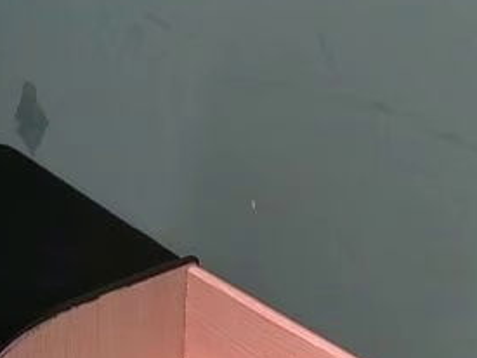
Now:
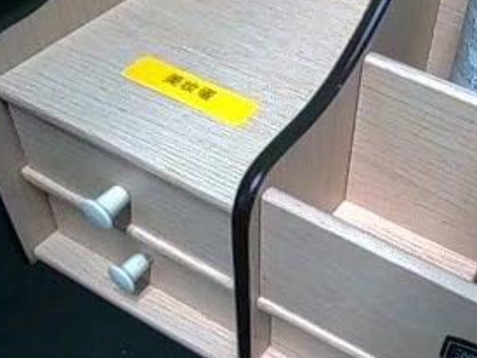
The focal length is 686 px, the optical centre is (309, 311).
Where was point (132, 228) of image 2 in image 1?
out of view
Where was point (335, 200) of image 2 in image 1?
out of view
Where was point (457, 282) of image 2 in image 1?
out of view
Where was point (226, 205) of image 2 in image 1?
out of view
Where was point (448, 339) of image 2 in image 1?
out of view
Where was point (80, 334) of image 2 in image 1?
out of view
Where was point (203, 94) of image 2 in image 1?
out of view
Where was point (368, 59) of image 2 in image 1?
out of view
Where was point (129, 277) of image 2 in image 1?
out of view
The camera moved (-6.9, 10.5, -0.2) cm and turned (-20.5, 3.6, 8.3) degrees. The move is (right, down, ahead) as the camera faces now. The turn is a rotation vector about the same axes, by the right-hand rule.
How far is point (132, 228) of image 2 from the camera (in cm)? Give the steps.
In image 1: out of view, so can't triangulate
Depth by eye ≈ 24.4 cm
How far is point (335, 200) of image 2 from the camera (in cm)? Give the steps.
In image 1: out of view, so can't triangulate
Depth by eye ≈ 24.8 cm
